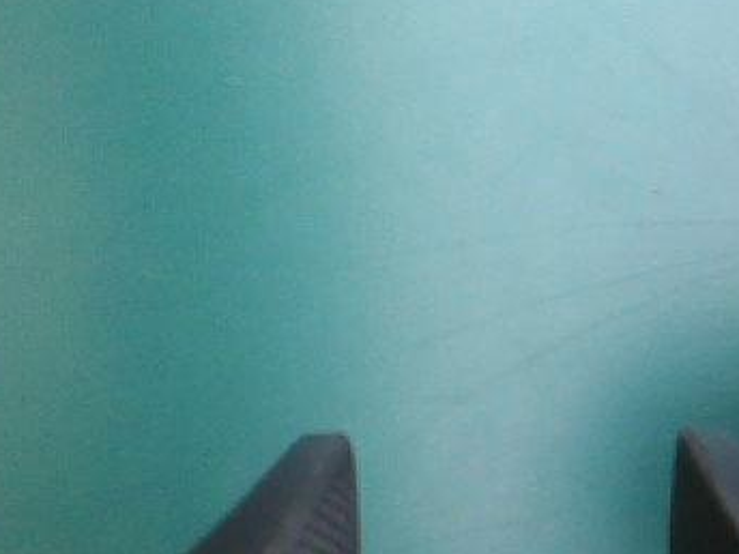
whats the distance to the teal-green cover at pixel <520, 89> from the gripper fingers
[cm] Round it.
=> Close to 25 cm.
